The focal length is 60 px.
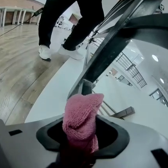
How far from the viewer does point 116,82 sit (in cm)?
207.9

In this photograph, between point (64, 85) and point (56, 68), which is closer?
point (64, 85)

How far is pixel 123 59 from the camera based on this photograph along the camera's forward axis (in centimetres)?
440.6

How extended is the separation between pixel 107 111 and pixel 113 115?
367mm

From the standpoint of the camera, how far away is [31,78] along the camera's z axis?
353 mm

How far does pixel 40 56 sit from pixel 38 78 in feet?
1.094

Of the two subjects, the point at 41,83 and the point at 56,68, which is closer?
the point at 41,83

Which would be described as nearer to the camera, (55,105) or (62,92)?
(55,105)

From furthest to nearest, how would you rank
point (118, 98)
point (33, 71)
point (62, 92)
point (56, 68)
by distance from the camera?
point (118, 98)
point (56, 68)
point (33, 71)
point (62, 92)

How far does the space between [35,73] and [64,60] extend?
0.427 meters

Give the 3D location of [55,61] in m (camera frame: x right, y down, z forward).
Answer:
(-0.326, -0.262, 0.630)

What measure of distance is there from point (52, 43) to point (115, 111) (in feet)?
7.386

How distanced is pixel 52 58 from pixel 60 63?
0.456ft

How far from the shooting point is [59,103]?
0.279m

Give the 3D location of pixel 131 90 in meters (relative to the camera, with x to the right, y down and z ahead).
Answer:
(1.332, 0.178, 1.398)

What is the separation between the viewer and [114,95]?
189.0cm

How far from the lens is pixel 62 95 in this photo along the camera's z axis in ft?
1.041

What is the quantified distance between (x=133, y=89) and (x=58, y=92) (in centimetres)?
183.4

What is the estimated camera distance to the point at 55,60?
0.648m

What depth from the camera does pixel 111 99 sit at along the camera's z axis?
6.254 ft

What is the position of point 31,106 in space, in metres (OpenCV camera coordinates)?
(-0.299, 0.128, 0.254)

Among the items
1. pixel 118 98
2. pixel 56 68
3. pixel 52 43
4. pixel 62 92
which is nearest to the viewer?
pixel 62 92

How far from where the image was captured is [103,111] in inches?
75.43
